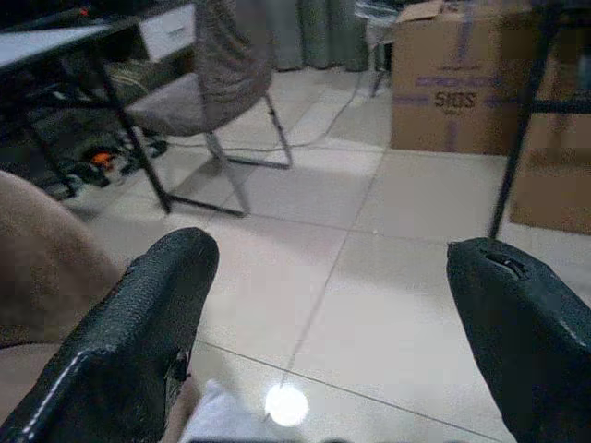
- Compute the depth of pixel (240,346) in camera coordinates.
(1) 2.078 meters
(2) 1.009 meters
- 2
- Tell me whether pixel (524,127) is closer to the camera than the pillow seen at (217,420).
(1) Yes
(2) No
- 2
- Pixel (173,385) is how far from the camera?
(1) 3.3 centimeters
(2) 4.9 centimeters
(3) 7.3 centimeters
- 3
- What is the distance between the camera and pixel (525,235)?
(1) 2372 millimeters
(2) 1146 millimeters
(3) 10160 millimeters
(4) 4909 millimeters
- 2
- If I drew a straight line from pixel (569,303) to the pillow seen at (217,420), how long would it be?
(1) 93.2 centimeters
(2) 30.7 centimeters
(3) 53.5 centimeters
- 3
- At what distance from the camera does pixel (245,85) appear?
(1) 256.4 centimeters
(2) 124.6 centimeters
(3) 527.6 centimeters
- 2
